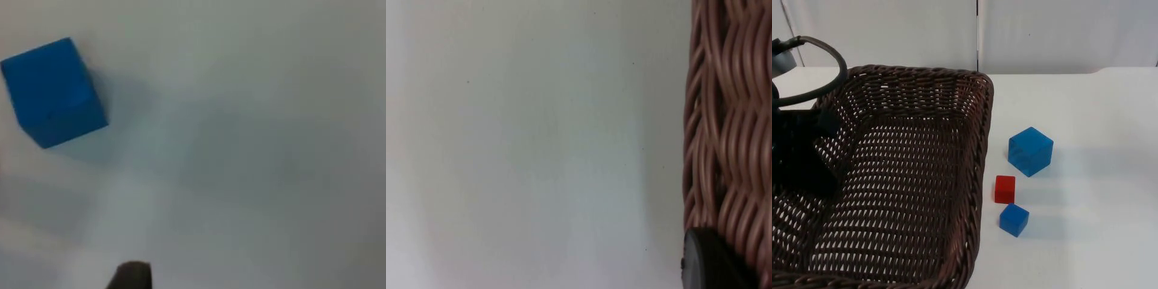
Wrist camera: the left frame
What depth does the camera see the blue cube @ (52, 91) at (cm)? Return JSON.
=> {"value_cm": 36.5}
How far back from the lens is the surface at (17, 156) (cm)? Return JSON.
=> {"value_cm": 40.4}
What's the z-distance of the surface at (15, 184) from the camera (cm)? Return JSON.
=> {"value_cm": 39.8}
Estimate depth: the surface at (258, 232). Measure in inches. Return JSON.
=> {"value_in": 15.1}
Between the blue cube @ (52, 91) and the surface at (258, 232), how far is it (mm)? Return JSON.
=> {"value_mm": 162}
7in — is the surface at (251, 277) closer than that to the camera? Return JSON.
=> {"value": false}
